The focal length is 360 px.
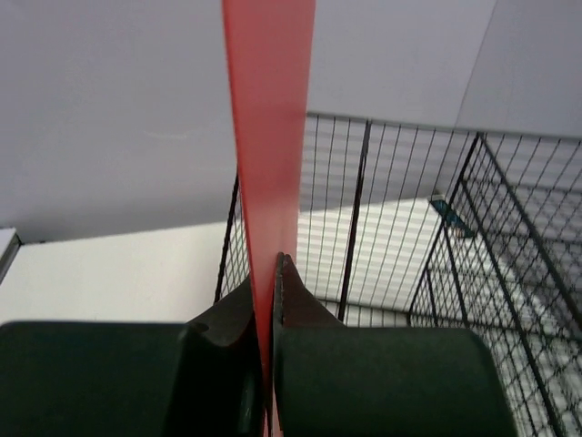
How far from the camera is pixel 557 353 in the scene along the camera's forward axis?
40.6cm

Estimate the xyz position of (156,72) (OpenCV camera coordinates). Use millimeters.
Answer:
(-175, -197, 461)

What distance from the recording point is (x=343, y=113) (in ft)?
1.815

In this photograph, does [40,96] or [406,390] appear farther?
[40,96]

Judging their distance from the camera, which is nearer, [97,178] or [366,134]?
[366,134]

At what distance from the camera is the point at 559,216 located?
43.7 centimetres

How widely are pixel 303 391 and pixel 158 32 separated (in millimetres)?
501

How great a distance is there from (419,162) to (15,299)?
655 millimetres

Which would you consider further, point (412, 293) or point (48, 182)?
point (48, 182)

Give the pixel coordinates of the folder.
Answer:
(267, 137)

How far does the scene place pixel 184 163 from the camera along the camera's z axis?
1.800 ft

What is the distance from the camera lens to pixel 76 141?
1.619 ft

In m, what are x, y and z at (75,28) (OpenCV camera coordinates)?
(-0.253, -0.228, 0.413)

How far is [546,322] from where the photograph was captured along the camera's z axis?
43.8 cm

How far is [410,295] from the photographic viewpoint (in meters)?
0.466

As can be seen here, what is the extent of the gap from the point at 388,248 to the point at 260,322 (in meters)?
0.480

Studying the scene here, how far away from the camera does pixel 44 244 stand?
53.7 centimetres

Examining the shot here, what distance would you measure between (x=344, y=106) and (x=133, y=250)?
0.386 meters
